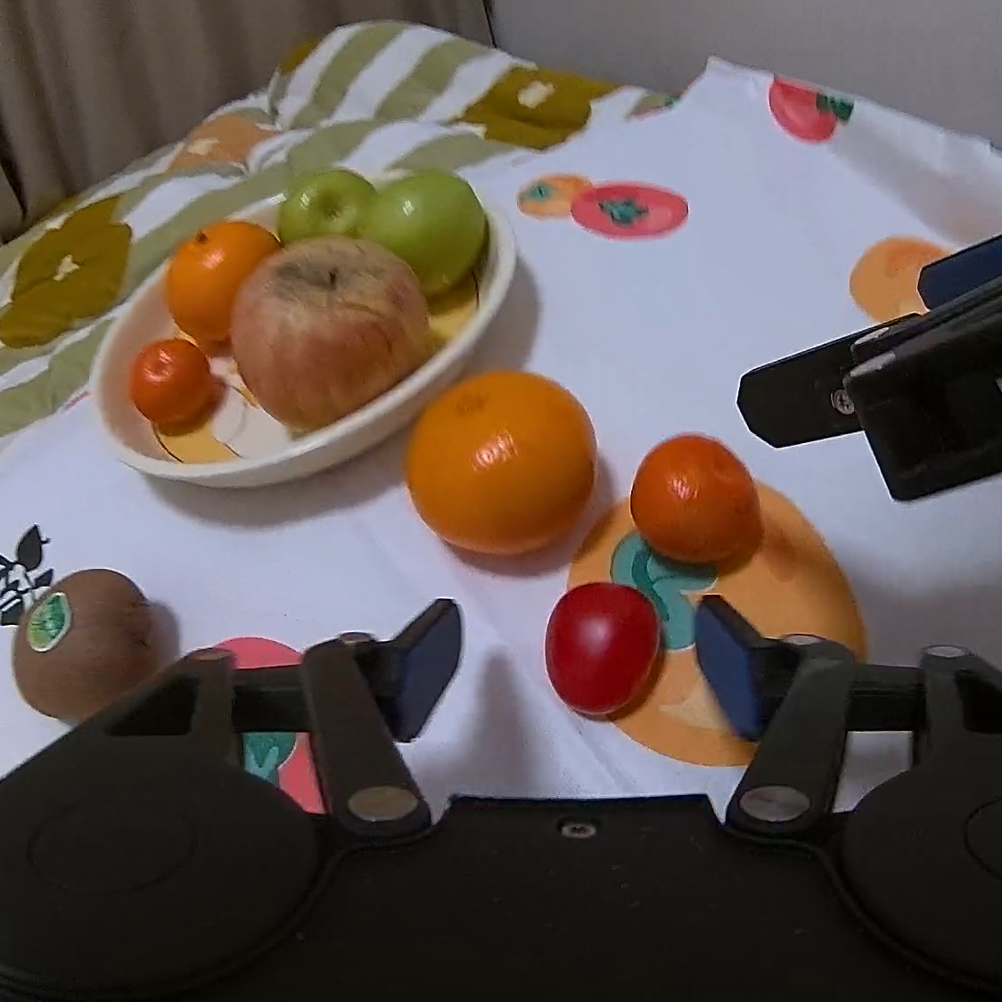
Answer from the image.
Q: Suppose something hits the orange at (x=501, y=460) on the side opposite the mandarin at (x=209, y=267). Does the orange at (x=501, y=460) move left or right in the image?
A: Left
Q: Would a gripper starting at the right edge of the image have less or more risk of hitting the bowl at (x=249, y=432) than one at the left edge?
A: Less
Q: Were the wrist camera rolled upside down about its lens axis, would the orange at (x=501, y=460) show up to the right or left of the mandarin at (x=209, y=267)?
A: Left
